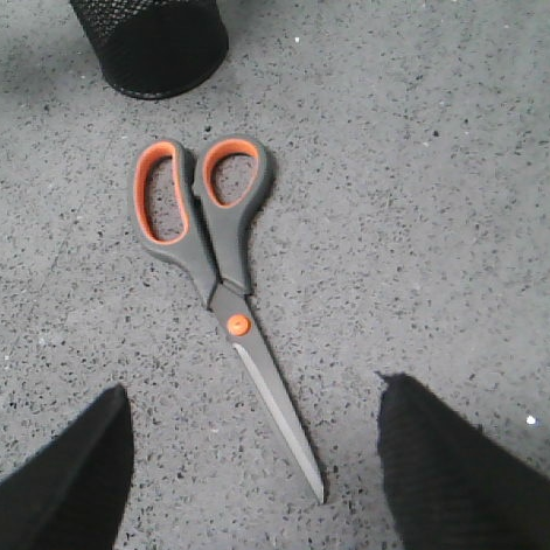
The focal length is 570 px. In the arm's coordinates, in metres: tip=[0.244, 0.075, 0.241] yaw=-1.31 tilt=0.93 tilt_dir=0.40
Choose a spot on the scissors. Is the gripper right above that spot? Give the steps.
Scissors: pixel (218, 282)
Going straight down, the gripper lands at: (326, 515)
Error right in the image ≈ -0.040 m
Error up in the image ≈ 0.103 m
Image right, in the arm's axes = (cos(yaw), sin(yaw)) = (cos(-1.31), sin(-1.31)) = (0.258, -0.966)
Image up, in the arm's axes = (-sin(yaw), cos(yaw)) = (0.966, 0.258)
Move = error right × image right + error up × image up = -0.040 × (0.258, -0.966) + 0.103 × (0.966, 0.258) = (0.089, 0.065) m
Goal = tip + move = (0.244, 0.075) + (0.089, 0.065) = (0.333, 0.140) m
Distance to move = √(0.089² + 0.065²) = 0.110 m
Lined up (within 0.02 m)? 0.110 ≥ 0.02, so no
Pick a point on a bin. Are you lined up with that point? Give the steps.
Bin: pixel (152, 43)
Going straight down, the gripper lands at: (326, 515)
Error right in the image ≈ -0.073 m
Error up in the image ≈ 0.252 m
Image right, in the arm's axes = (cos(yaw), sin(yaw)) = (cos(-1.31), sin(-1.31)) = (0.258, -0.966)
Image up, in the arm's axes = (-sin(yaw), cos(yaw)) = (0.966, 0.258)
Move = error right × image right + error up × image up = -0.073 × (0.258, -0.966) + 0.252 × (0.966, 0.258) = (0.225, 0.136) m
Goal = tip + move = (0.244, 0.075) + (0.225, 0.136) = (0.469, 0.211) m
Distance to move = √(0.225² + 0.136²) = 0.263 m
Lined up (within 0.02 m)? 0.263 ≥ 0.02, so no
